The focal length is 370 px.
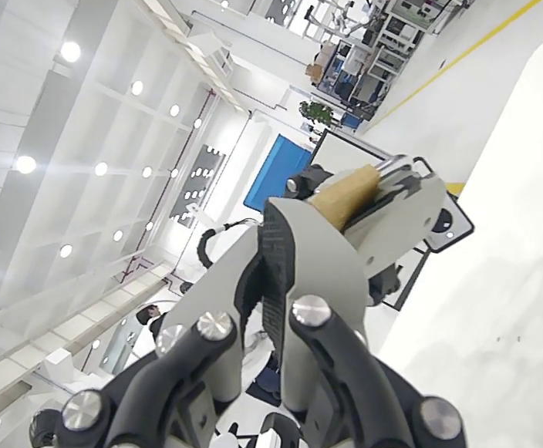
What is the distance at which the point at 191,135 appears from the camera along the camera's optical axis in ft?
20.648

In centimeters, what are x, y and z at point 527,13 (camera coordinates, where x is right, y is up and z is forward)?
(177.7, 144.9, 252.9)

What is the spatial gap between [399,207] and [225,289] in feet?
0.296

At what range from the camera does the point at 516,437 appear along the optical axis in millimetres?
256

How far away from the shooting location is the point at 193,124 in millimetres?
6272

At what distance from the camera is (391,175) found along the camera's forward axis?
0.505 feet

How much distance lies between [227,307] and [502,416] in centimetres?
28.9

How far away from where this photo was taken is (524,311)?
30.5cm

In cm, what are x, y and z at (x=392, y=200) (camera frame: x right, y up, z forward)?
(4.9, 0.9, 14.9)

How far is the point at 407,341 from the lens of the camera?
1.533 feet

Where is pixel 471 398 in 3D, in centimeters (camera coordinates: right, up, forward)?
(17.3, -14.8, 31.8)

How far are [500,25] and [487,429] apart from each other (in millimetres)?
3569

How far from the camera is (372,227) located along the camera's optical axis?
153mm

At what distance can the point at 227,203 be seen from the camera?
6.326 m

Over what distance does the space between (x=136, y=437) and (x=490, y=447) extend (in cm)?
31.0

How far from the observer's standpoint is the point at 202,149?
6.297m
